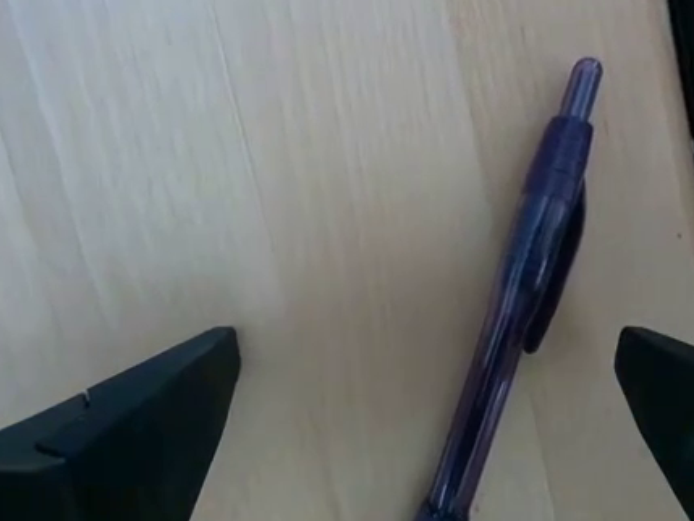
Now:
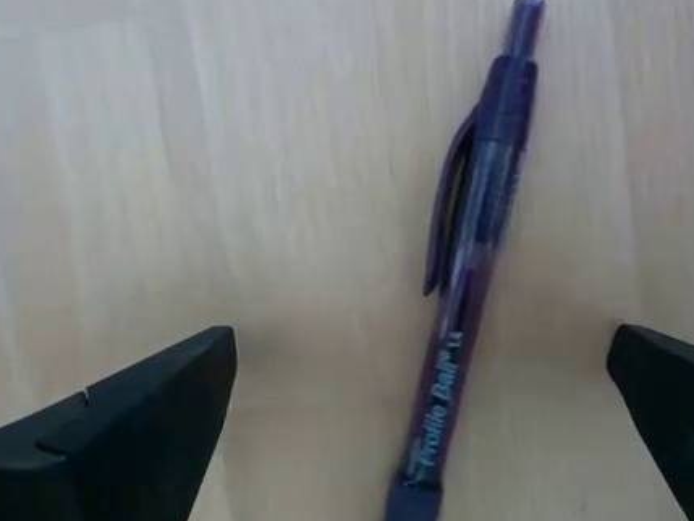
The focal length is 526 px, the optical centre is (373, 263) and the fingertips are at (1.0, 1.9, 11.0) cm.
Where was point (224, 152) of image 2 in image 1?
[82, 197]
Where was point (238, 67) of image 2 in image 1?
[88, 107]
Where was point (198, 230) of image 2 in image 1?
[60, 277]
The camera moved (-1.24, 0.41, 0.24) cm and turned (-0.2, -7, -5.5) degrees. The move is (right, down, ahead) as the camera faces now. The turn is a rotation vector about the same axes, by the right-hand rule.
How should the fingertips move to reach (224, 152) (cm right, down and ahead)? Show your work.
In image 1: (82, 197)
Lens distortion: small
Without the rotation = (82, 197) rotated by (0.2, 7, 5.5) degrees = (168, 176)
Parallax in x = 168 − 224 = -56 px
Pixels from centre = 168 − 373 = -205 px
Depth = (focal length × move right − pixels from centre × move ahead) / parallax = (526 × (-1.24) − (-205) × 0.24) / (-56) = (-652.24 − (-49.2)) / (-56) = -603.04 / (-56) = 10.8 cm
Right of the camera = (x − centre x) × depth / focal length = (224 − 373) × 10.8 / 526 = -3.1 cm
Down from the camera = (y − centre y) × depth / focal length = (152 − 263) × 10.8 / 526 = -2.3 cm
Offset = (right, down, depth) − fingertips = (-3.1, -2.3, 10.8) − (1.0, 1.9, 11.0) = (-4.1, -4.2, -0.2) cm
Between the fingers? no
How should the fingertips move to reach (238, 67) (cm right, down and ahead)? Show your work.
In image 1: (88, 107)
Lens distortion: small
Without the rotation = (88, 107) rotated by (0.2, 7, 5.5) degrees = (181, 91)
Parallax in x = 181 − 238 = -57 px
Pixels from centre = 181 − 373 = -192 px
Depth = (focal length × move right − pixels from centre × move ahead) / parallax = (526 × (-1.24) − (-192) × 0.24) / (-57) = (-652.24 − (-46.08)) / (-57) = -606.16 / (-57) = 10.6 cm
Right of the camera = (x − centre x) × depth / focal length = (238 − 373) × 10.6 / 526 = -2.7 cm
Down from the camera = (y − centre y) × depth / focal length = (67 − 263) × 10.6 / 526 = -3.9 cm
Offset = (right, down, depth) − fingertips = (-2.7, -3.9, 10.6) − (1.0, 1.9, 11.0) = (-3.7, -5.8, -0.4) cm
Between the fingers? no
